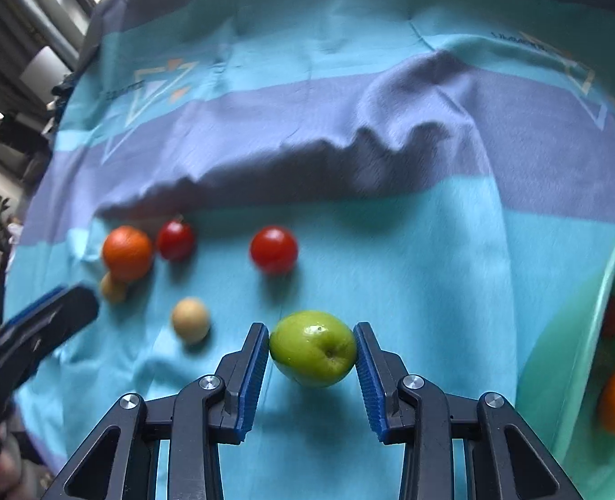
I'd like the distance from the camera to the point at 412,165.
[A] 72 mm
[B] 143 mm
B
I need to know which of the point at 147,432 and the point at 300,482 is farther from the camera.
[A] the point at 300,482
[B] the point at 147,432
A
How much further away from here is the point at 289,434 than the point at 478,353?
[A] 30 mm
[B] 20 mm
A
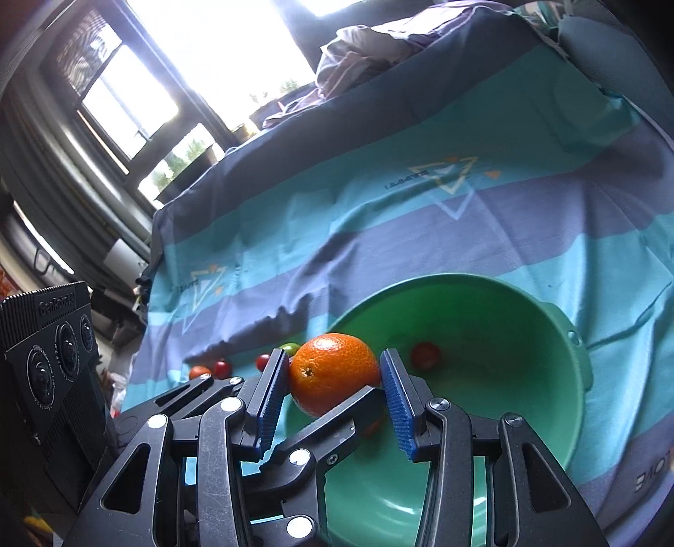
I'd like the distance from the camera to the point at 459,85.
[A] 347 mm
[B] 586 mm
A
I need to know which of the point at 374,237 and the point at 210,271 is farther from the camera.
[A] the point at 374,237
[B] the point at 210,271
B
How much further away from here is the point at 187,245 than the point at 307,352?
[A] 1119 mm
[B] 525 mm
B
